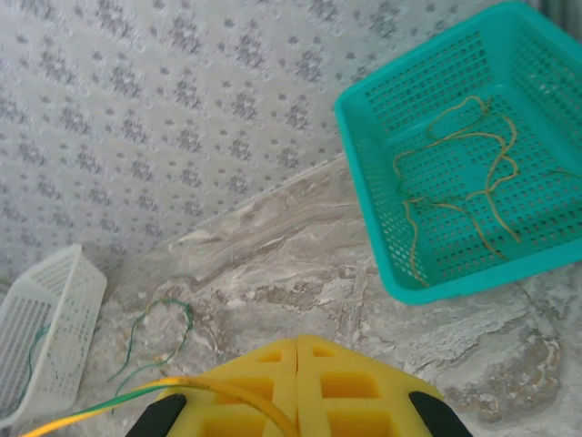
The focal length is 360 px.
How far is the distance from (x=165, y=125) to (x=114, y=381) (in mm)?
463

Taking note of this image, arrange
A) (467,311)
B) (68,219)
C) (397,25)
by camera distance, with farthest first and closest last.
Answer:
(68,219)
(397,25)
(467,311)

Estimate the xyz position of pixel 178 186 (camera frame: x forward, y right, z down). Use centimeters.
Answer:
(67.0, -21.4, -6.2)

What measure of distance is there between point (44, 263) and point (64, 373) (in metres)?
0.29

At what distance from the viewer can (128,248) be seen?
2.646ft

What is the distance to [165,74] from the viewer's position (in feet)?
1.64

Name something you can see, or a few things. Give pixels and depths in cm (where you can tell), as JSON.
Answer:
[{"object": "teal basket", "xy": [473, 278], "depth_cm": 30.1}, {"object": "tan cables", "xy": [464, 137]}, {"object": "yellow-and-green strand", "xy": [119, 401]}]

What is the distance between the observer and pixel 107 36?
45.6cm

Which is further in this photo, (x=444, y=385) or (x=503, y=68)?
(x=503, y=68)

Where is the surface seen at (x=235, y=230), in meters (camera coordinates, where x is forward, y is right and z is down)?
(0.671, -0.108, 0.022)

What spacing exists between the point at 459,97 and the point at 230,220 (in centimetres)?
44.6

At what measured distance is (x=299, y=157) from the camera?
64.0 cm

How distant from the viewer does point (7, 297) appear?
815 millimetres

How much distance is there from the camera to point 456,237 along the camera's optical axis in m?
0.43

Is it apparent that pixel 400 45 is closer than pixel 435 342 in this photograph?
No

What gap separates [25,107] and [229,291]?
1.364 ft

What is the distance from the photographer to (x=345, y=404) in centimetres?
6.0

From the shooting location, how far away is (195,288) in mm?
648
